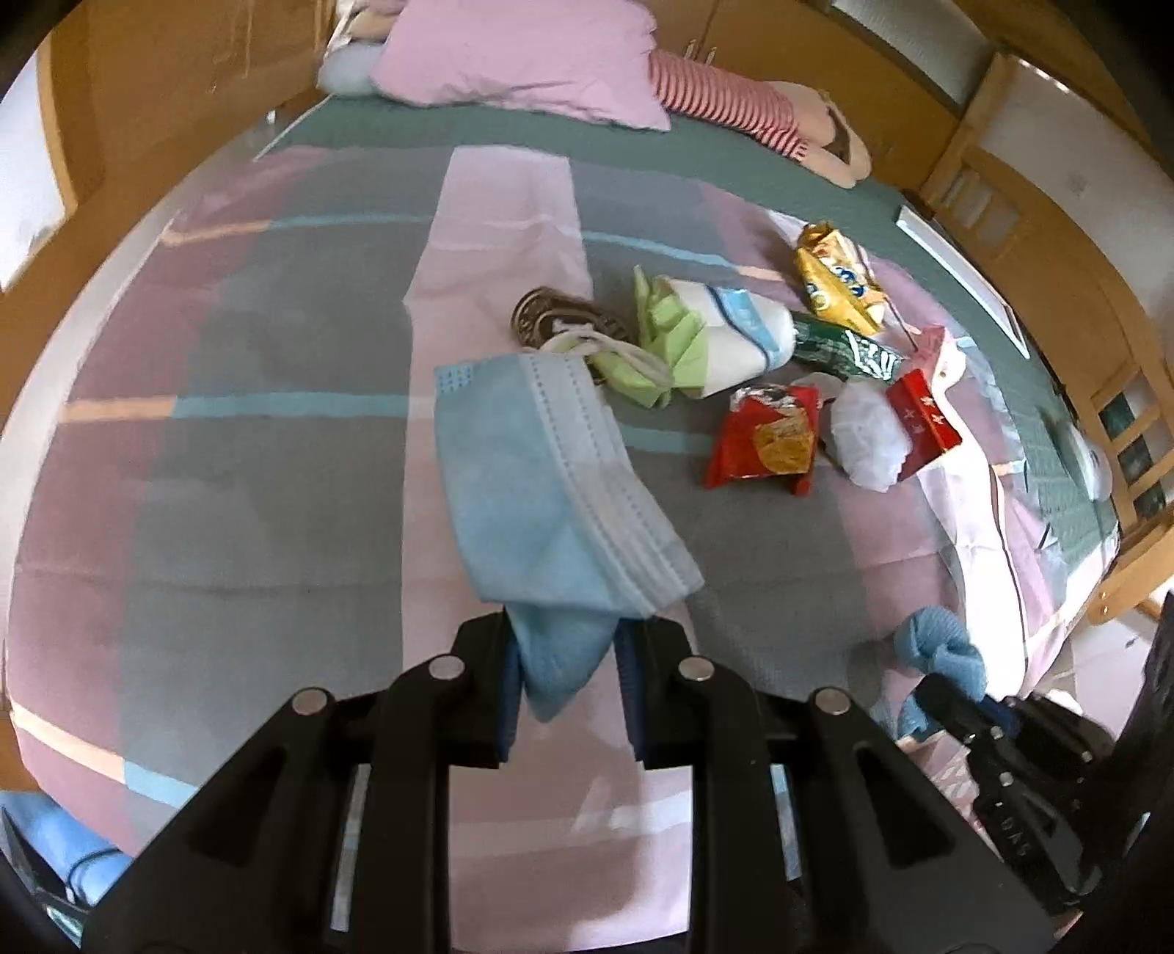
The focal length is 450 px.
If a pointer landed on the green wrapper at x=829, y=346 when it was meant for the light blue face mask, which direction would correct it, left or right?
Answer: Left.
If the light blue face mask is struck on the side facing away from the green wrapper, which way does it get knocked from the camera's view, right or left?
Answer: Right.
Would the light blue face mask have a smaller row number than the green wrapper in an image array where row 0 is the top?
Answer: No.
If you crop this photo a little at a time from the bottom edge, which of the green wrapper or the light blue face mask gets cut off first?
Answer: The light blue face mask.
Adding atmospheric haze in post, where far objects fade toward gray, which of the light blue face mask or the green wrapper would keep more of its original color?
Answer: The light blue face mask.
